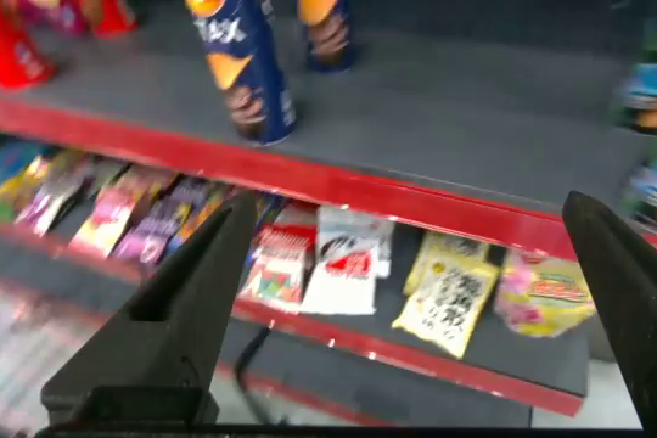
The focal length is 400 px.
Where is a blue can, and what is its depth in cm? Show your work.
Location: (325, 18)
Endpoints: (305, 37), (352, 30)
Apparent size = √((352 − 305)² + (37 − 30)²) = 48 px
Real size ≈ 5.5 cm
Depth = focal length × real size / apparent size = 400 × 5.5 / 48 = 45.8 cm
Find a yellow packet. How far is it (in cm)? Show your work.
Location: (442, 310)
Endpoints: (419, 285), (480, 313)
Apparent size = √((480 − 419)² + (313 − 285)²) = 67 px
Real size ≈ 11.6 cm
Depth = focal length × real size / apparent size = 400 × 11.6 / 67 = 69.3 cm
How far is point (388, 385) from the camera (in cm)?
106.6
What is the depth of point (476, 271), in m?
0.759
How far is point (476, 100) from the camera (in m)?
0.456
